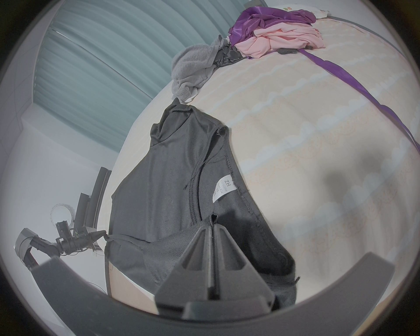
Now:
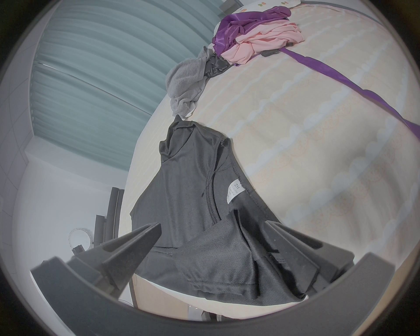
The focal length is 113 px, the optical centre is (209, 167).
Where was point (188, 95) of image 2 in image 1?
[192, 79]
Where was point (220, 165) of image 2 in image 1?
[212, 156]
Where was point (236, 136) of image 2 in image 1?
[236, 125]
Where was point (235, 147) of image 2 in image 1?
[233, 138]
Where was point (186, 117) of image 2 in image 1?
[186, 102]
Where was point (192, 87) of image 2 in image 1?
[198, 73]
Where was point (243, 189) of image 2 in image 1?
[234, 187]
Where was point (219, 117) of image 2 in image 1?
[221, 104]
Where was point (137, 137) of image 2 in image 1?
[135, 119]
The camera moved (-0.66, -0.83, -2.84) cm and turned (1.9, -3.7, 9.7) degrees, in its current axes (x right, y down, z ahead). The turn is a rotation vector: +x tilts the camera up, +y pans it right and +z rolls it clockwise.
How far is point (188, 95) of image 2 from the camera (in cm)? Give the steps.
Match in image 1: (192, 79)
Lens distortion: too large to triangulate
Estimated depth ~ 33.4 cm
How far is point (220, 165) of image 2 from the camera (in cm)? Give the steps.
Match in image 1: (212, 156)
Lens distortion: small
With the camera's turn undone = (212, 156) rotated by (-1.9, 3.7, -9.7) degrees = (218, 159)
Disparity in y = 159 - 165 = -6 px, too small to triangulate
Estimated depth ~ 18.6 cm
